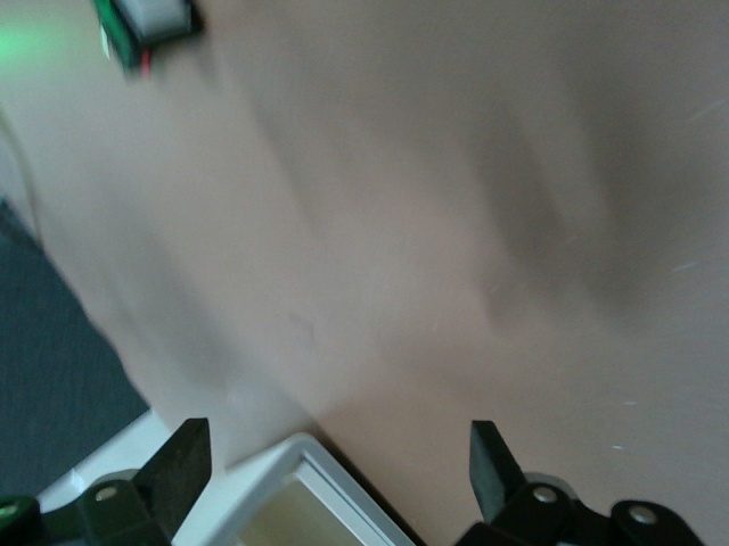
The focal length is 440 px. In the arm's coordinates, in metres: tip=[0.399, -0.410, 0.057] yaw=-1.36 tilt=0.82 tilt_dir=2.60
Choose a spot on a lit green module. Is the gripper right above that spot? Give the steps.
Lit green module: pixel (145, 21)
Where the gripper would land: (425, 343)
Error right in the image ≈ -0.114 m
Error up in the image ≈ 0.128 m
Image right, in the arm's axes = (cos(yaw), sin(yaw)) = (cos(-1.36), sin(-1.36)) = (0.209, -0.978)
Image up, in the arm's axes = (-sin(yaw), cos(yaw)) = (0.978, 0.209)
Move = error right * image right + error up * image up = -0.114 * (0.209, -0.978) + 0.128 * (0.978, 0.209) = (0.101, 0.138) m
New position = tip + move = (0.399, -0.410) + (0.101, 0.138) = (0.500, -0.272) m
Distance to move = sqrt(0.101^2 + 0.138^2) = 0.171 m
Lined up (within 0.02 m)? 0.171 >= 0.02, so no
